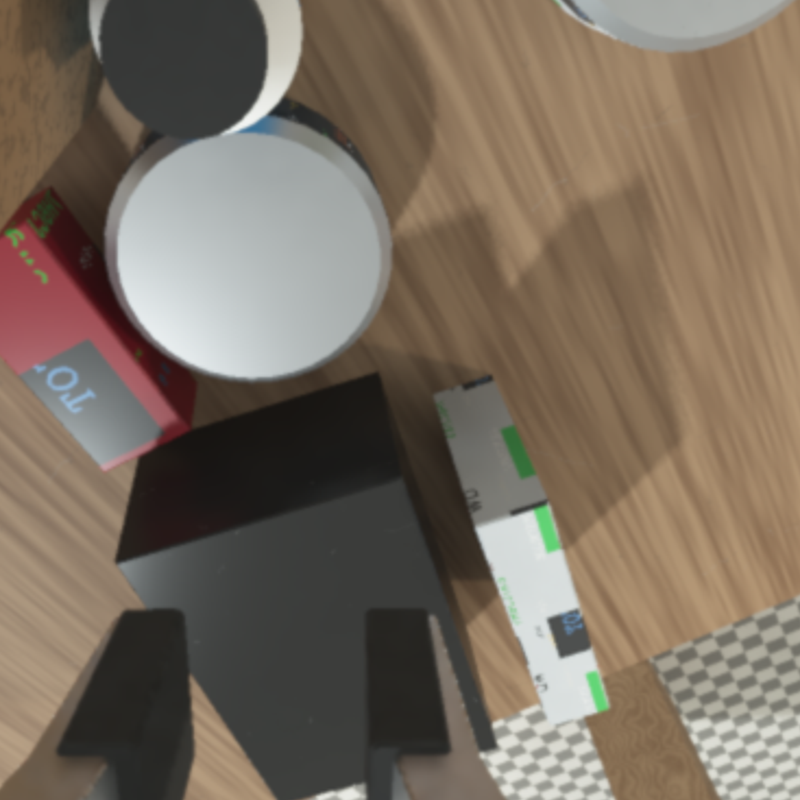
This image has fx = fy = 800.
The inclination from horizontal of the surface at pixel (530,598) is 0°.
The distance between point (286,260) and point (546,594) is 13.7 cm.
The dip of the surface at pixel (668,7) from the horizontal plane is 0°.
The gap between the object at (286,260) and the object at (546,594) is 5.2 cm.
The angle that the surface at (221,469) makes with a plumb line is 0°.
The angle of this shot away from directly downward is 34°.
